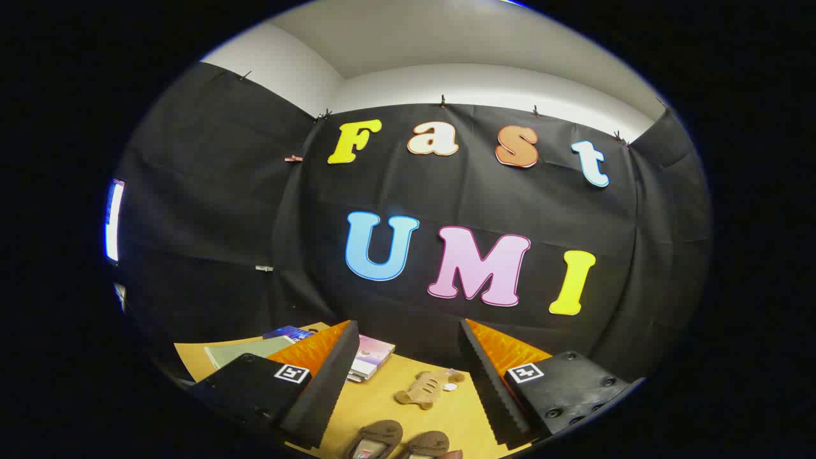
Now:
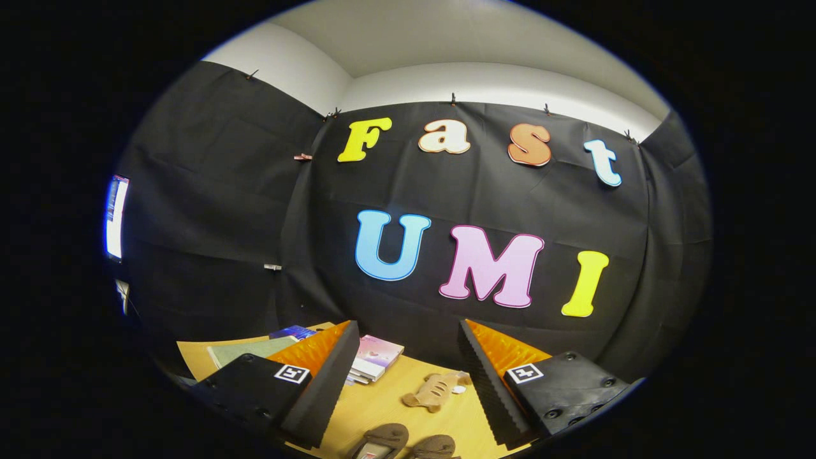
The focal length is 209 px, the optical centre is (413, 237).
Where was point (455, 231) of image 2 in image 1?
[443, 231]
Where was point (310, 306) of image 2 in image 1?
[301, 307]
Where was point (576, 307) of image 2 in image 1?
[564, 305]
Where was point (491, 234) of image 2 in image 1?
[478, 234]
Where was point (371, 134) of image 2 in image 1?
[361, 136]
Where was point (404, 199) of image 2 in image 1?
[393, 201]
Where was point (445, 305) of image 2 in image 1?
[435, 304]
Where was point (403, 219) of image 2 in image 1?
[392, 220]
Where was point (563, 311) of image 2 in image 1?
[551, 309]
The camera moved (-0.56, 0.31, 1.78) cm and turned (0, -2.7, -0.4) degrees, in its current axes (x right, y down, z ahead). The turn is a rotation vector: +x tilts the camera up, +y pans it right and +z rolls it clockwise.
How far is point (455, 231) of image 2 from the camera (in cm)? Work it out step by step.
In image 1: (443, 231)
Lens distortion: small
With the camera's turn undone = (443, 231) rotated by (0, 2.7, 0.4) degrees = (453, 231)
Parallax in x = 453 - 455 = -2 px, too small to triangulate
Depth ~ 76.9 cm
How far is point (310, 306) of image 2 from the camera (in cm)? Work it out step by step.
In image 1: (301, 307)
Lens distortion: too large to triangulate
Depth ~ 97.0 cm
